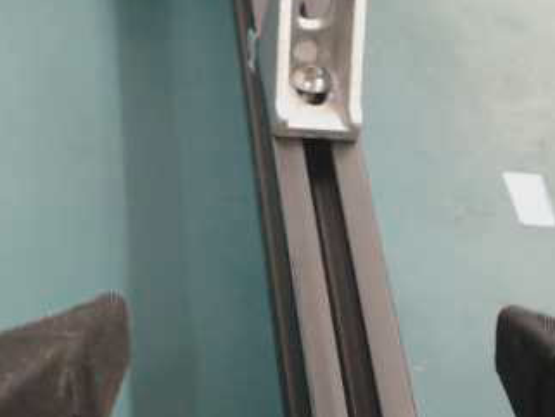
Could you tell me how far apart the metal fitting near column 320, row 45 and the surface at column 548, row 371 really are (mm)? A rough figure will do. ~118 mm
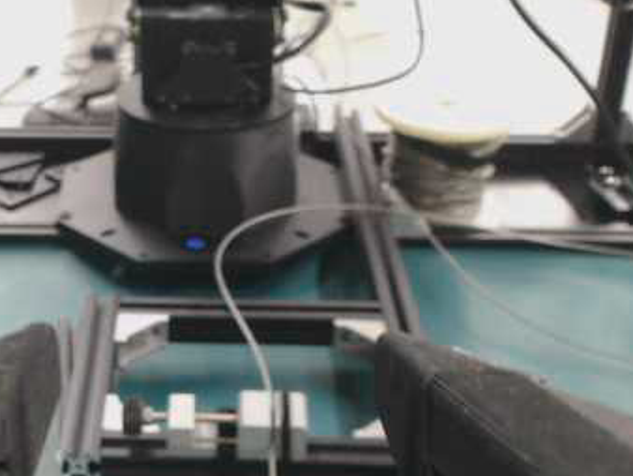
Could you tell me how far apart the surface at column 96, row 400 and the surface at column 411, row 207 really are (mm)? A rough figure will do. ~365 mm
